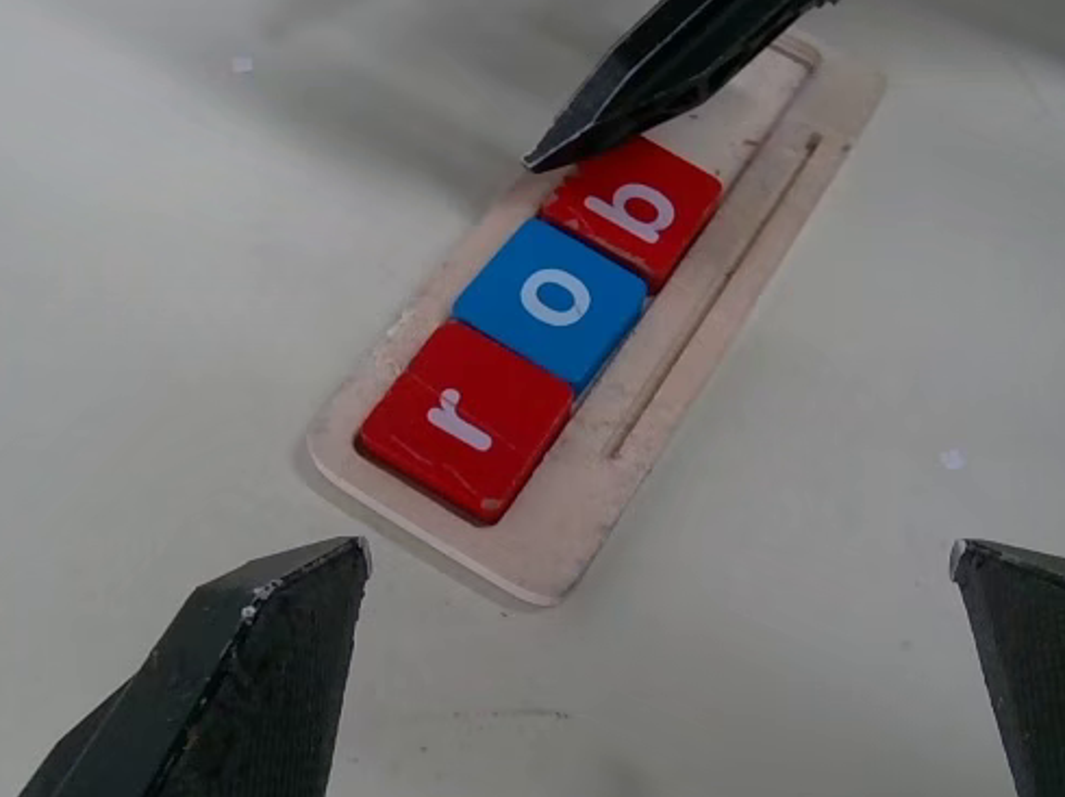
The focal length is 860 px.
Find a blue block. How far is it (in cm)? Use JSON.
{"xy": [548, 298], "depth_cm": 17.7}
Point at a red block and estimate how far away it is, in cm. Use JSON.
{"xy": [635, 200], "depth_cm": 18.9}
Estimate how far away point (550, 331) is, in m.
0.17
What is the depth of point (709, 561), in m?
0.17
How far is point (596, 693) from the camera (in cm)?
15.5
